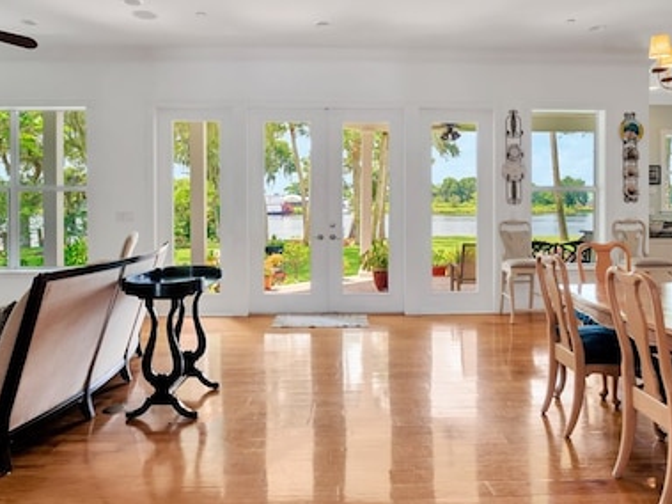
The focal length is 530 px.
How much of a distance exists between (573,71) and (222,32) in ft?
12.8

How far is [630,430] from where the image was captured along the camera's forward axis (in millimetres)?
2509

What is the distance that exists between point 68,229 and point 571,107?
5.95m

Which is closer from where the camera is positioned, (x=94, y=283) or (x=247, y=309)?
(x=94, y=283)

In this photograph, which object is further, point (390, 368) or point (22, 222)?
point (22, 222)

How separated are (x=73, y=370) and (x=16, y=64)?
4.25 meters

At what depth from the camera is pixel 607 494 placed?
7.94ft

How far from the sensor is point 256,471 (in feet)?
8.79

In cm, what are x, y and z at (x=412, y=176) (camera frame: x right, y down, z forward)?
(86, -86, 592)

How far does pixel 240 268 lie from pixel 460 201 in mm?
2595

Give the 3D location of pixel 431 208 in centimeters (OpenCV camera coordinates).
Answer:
(109, -51, 597)

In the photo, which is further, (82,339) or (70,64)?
(70,64)

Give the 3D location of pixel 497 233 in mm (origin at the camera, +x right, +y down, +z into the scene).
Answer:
(1835, -227, 5985)

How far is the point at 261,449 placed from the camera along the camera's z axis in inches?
114

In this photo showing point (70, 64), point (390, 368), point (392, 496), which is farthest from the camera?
point (70, 64)

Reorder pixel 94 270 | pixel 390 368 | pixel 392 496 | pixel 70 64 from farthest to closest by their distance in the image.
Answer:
pixel 70 64 > pixel 390 368 > pixel 94 270 > pixel 392 496

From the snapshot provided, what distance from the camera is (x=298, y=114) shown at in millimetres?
5845

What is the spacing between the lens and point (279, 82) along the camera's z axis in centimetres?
576

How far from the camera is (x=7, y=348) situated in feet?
8.50

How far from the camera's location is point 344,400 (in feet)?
11.6

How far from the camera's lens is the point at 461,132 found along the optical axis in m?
5.94

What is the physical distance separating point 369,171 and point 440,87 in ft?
4.04

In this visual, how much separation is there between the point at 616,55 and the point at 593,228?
1.98 m
